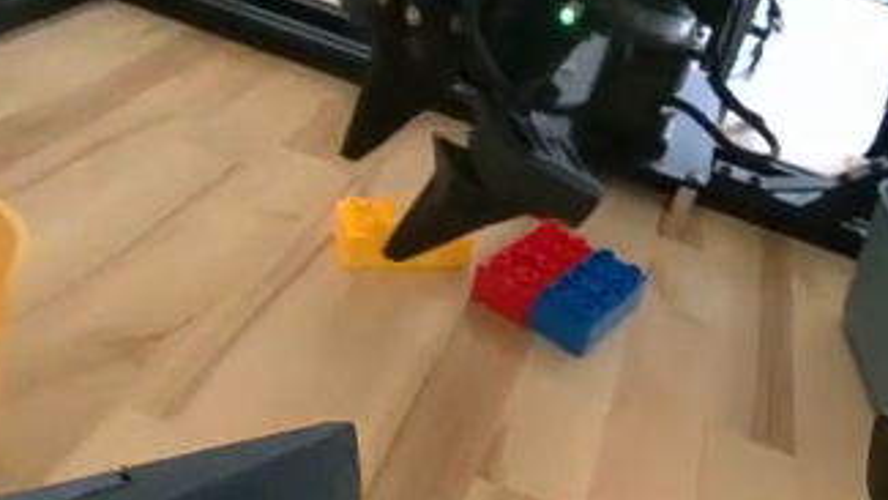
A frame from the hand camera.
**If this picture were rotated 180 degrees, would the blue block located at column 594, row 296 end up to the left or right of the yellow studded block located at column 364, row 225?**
left

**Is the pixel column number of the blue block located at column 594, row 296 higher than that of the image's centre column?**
yes

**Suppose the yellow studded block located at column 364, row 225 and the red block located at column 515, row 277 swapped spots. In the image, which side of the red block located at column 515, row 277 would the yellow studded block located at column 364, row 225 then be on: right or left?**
right

